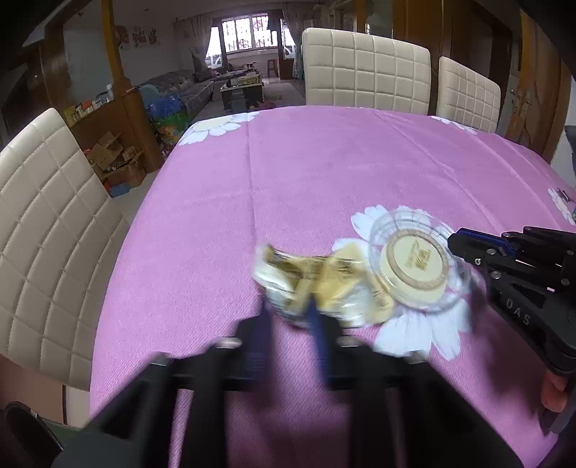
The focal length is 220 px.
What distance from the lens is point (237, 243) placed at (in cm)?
16.7

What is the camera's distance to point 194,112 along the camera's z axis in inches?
99.72

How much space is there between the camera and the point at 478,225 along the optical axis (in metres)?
0.165

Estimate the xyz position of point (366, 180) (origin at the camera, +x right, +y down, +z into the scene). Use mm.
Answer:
(79, -66, 209)

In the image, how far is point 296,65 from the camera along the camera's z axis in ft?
12.412

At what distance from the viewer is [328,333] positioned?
0.089 meters

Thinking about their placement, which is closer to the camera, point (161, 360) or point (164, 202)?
point (161, 360)

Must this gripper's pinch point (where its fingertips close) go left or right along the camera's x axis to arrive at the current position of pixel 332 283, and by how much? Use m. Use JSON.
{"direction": "right", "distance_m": 0.025}

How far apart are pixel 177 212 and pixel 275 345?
15.7cm

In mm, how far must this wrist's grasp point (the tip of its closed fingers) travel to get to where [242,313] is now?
29

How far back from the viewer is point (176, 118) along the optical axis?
1.801 meters

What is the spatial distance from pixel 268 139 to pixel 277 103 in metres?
3.059

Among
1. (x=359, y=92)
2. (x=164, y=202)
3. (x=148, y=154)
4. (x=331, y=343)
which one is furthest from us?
(x=148, y=154)

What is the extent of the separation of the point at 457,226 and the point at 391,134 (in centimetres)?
20.3

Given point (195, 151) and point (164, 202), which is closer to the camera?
point (164, 202)

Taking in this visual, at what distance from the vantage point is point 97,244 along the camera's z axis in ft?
1.008

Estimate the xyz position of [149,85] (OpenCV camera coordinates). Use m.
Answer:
(-1.466, -1.699, 1.531)

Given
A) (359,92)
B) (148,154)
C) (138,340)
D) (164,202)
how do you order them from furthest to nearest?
1. (148,154)
2. (359,92)
3. (164,202)
4. (138,340)

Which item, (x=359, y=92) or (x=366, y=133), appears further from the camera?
(x=359, y=92)

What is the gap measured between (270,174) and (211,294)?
139mm

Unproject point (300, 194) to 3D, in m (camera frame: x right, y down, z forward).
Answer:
(0.011, -0.046, 0.198)

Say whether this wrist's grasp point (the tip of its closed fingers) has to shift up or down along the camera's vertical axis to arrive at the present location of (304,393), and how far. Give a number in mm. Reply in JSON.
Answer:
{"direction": "down", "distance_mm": 44}

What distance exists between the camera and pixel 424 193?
19.6cm

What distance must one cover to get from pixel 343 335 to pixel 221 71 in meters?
5.647

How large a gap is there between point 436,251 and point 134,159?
6.999ft

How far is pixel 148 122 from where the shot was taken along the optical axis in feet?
4.987

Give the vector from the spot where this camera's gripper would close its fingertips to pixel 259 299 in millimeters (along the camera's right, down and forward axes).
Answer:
(-18, -1, 6)
